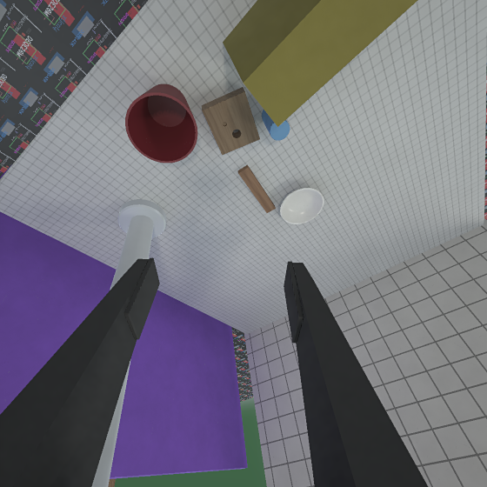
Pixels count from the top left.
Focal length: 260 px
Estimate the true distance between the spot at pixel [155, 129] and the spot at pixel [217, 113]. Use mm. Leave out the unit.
97
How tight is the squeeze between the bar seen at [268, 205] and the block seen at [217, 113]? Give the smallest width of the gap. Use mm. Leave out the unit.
47
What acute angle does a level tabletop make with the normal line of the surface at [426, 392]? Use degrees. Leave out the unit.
0
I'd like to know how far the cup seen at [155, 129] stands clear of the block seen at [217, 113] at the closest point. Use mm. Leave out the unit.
17
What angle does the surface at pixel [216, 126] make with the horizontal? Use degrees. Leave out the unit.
0
